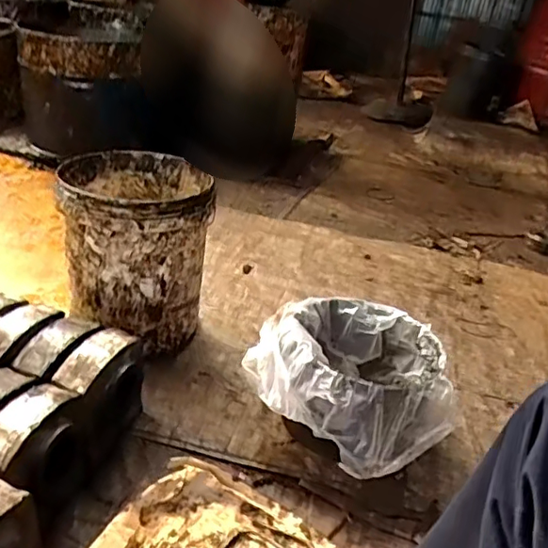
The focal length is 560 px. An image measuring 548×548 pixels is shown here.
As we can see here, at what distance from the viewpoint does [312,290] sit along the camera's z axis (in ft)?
4.601

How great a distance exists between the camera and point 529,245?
1.577 metres

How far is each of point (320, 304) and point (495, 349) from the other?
45.7 cm

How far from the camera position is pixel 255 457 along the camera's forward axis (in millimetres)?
965

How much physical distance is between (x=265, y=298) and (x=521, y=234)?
0.809 metres

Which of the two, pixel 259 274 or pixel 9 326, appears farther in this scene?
pixel 259 274

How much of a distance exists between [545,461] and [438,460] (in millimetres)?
542

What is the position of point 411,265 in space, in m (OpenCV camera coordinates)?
(0.369, -0.024, 1.505)

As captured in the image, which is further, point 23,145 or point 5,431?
point 23,145

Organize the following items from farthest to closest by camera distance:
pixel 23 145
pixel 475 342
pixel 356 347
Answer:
1. pixel 23 145
2. pixel 475 342
3. pixel 356 347

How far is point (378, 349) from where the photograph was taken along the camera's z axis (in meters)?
1.094

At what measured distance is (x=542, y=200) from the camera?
176.2 cm

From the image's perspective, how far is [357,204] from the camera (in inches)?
71.00

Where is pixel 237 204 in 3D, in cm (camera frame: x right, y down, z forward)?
(-11.6, -22.2, 179.6)

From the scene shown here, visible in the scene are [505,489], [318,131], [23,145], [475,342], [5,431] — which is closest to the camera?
[505,489]

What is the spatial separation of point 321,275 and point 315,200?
46.2cm

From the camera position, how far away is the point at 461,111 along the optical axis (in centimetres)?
205.8

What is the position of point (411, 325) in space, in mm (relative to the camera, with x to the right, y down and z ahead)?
(260, 97, 1052)

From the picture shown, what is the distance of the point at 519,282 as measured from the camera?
1.457 m

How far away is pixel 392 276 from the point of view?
146.7cm

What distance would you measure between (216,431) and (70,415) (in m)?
0.271

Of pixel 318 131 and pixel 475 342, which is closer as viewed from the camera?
pixel 475 342

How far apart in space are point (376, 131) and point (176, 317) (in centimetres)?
149.7
